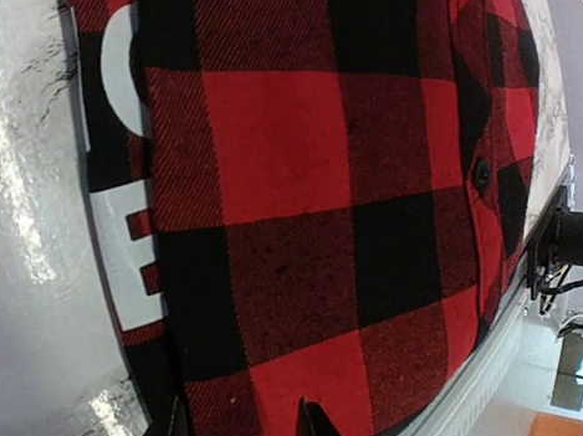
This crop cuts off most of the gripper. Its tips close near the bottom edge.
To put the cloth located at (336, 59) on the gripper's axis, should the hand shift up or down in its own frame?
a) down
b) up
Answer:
b) up
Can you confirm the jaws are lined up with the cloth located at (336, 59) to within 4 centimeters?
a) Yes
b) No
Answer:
b) No
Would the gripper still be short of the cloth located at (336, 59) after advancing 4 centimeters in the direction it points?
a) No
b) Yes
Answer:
b) Yes
